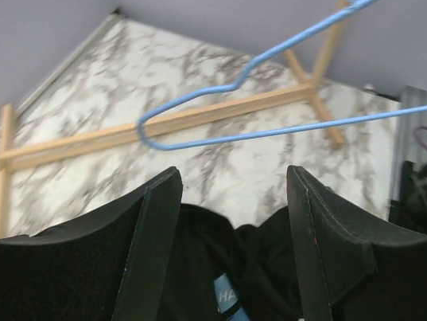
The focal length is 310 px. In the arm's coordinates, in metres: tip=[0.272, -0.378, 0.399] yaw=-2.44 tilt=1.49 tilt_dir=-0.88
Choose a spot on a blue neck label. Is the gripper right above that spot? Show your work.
Blue neck label: at (226, 297)
Where the gripper would land: (226, 287)
Offset right in the picture ≈ 0.000 m
Offset up in the picture ≈ -0.011 m
Picture right, in the arm's axes = (cos(yaw), sin(yaw)) = (cos(-2.44), sin(-2.44)) = (-0.764, -0.645)
Picture up, in the arm's axes = (-sin(yaw), cos(yaw)) = (0.645, -0.764)
Move = offset right × picture right + offset up × picture up = 0.000 × (-0.764, -0.645) + (-0.011) × (0.645, -0.764) = (-0.007, 0.008) m
New position = tip + move = (0.272, -0.378) + (-0.007, 0.008) = (0.265, -0.370) m
Length of the move = √((-0.007)² + 0.008²) = 0.011 m
Lined up (within 0.02 m)? 0.011 < 0.02, so yes
